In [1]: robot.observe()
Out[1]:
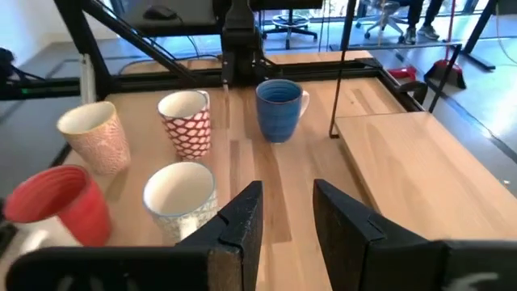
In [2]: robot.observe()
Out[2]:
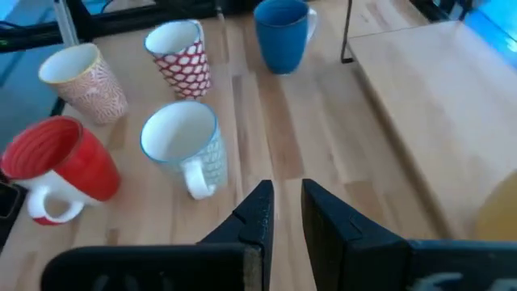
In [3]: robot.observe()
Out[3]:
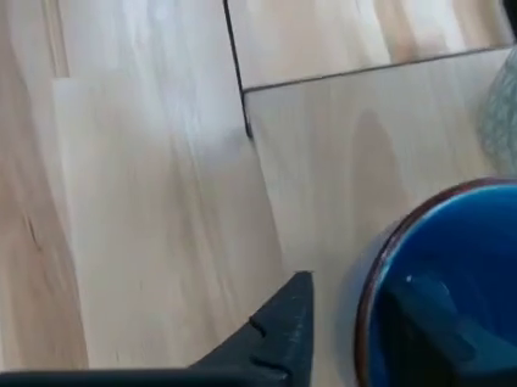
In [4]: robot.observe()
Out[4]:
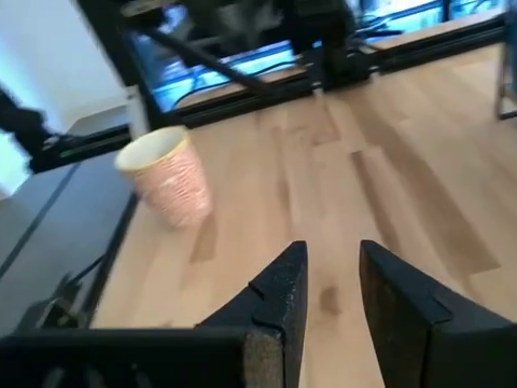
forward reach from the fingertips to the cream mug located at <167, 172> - 10.8 in
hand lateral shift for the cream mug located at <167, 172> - 6.3 in left
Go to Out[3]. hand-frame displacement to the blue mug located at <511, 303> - 2.3 in right / 0.7 in down / 0.8 in forward
